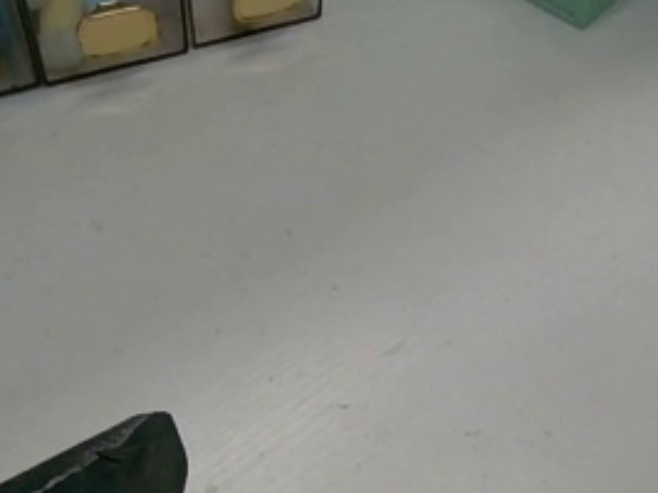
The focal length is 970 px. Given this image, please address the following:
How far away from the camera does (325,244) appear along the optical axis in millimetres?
475

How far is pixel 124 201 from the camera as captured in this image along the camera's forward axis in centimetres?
49.0

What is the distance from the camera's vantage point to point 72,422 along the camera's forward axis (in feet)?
1.36

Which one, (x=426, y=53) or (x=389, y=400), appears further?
(x=426, y=53)

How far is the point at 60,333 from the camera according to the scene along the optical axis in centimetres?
44.2

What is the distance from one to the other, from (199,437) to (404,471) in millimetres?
86

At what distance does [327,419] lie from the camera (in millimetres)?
415

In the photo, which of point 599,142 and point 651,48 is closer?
point 599,142

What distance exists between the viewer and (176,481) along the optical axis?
0.16 m

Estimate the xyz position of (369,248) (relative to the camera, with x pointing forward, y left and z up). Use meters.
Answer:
(0.474, -0.021, -0.002)

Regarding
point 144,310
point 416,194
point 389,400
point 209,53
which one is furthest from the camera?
point 209,53

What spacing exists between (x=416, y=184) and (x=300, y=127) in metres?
0.07

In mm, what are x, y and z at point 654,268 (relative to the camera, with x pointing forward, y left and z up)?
(471, -163, -11)

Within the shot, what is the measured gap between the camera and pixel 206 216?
48.5cm

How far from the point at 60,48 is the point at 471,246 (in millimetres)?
231

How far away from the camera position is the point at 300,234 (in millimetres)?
479

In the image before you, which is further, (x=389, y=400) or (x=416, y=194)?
(x=416, y=194)

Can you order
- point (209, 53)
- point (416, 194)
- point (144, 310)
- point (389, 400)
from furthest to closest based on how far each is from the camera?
point (209, 53) → point (416, 194) → point (144, 310) → point (389, 400)

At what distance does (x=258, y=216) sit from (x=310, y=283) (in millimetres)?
48

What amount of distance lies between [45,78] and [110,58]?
3.4 cm

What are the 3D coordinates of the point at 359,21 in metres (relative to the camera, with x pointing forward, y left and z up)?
(0.584, -0.020, 0.130)

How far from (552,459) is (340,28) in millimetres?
291

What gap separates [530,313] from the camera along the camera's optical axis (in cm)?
45.3
